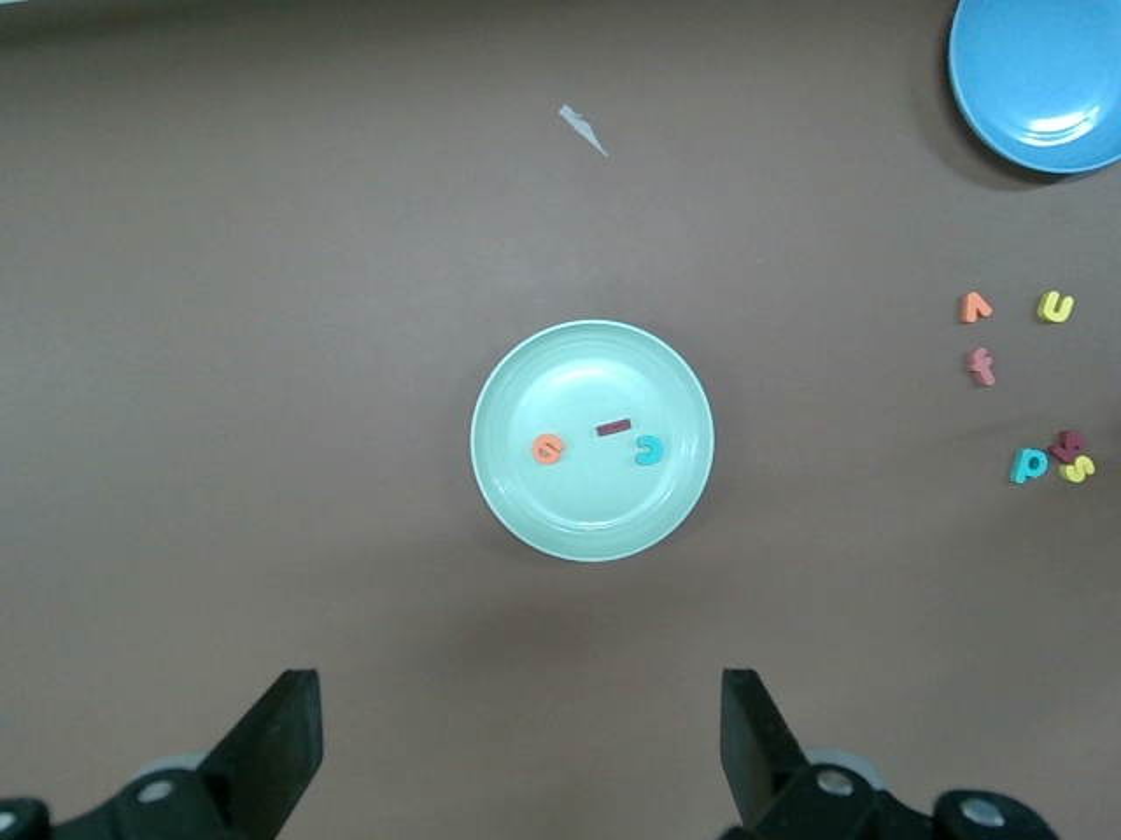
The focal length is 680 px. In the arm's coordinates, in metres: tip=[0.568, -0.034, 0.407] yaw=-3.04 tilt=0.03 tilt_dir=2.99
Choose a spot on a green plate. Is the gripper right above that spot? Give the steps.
Green plate: pixel (592, 531)
Where the gripper would land: (539, 456)
Gap right in the image ≈ 0.044 m
Gap up in the image ≈ -0.065 m
Image right, in the arm's axes = (cos(yaw), sin(yaw)) = (cos(-3.04), sin(-3.04)) = (-0.995, -0.101)
Image up, in the arm's axes = (-sin(yaw), cos(yaw)) = (0.101, -0.995)
Move = gap right × image right + gap up × image up = 0.044 × (-0.995, -0.101) + (-0.065) × (0.101, -0.995) = (-0.050, 0.060) m
Goal = tip + move = (0.568, -0.034) + (-0.050, 0.060) = (0.518, 0.026) m
Length of the move = √((-0.050)² + 0.060²) = 0.078 m
Lined up (within 0.02 m)? 0.078 ≥ 0.02, so no
